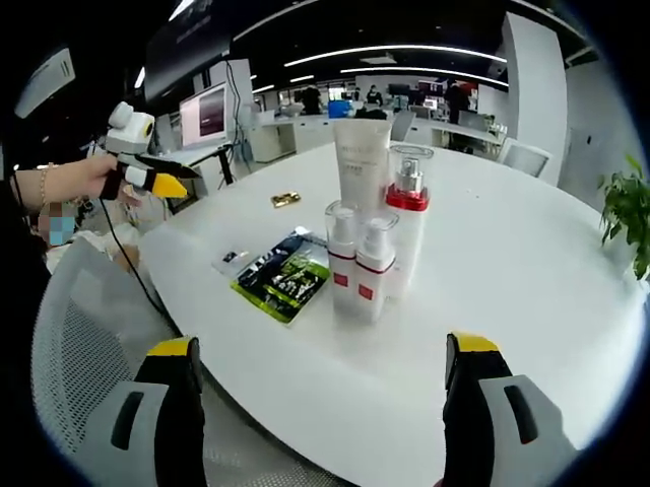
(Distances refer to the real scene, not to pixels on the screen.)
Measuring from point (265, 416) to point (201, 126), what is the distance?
0.921m

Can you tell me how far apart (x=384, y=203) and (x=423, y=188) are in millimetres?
38

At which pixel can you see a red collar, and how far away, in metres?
[406, 199], 0.168 metres

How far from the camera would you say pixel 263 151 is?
11.527 feet

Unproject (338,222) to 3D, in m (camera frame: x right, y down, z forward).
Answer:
(0.014, -0.018, 0.172)

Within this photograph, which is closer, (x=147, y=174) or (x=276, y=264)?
(x=147, y=174)

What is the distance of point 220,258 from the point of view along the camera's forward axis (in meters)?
0.340

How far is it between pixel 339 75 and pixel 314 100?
1.455 meters

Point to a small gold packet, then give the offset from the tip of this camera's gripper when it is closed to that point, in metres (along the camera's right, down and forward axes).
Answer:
[285, 199], offset (-0.096, -0.162, 0.368)

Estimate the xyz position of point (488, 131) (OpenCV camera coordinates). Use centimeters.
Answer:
(272.9, -186.4, 236.6)

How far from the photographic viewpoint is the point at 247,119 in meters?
3.250

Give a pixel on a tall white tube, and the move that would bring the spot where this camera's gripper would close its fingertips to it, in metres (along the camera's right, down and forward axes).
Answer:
(358,167), offset (0.022, -0.126, 0.061)

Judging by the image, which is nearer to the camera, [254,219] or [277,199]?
[254,219]

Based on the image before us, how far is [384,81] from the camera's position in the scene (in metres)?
4.011

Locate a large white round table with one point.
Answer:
[528,304]

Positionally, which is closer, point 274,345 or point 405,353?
point 405,353

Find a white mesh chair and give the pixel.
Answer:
(81,345)

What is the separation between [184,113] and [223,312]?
0.925m

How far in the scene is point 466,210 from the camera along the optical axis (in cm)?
38.7

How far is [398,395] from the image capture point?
0.492 feet

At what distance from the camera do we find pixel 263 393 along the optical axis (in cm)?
16.4

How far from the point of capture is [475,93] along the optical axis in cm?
299.4

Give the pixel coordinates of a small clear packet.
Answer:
(234,261)
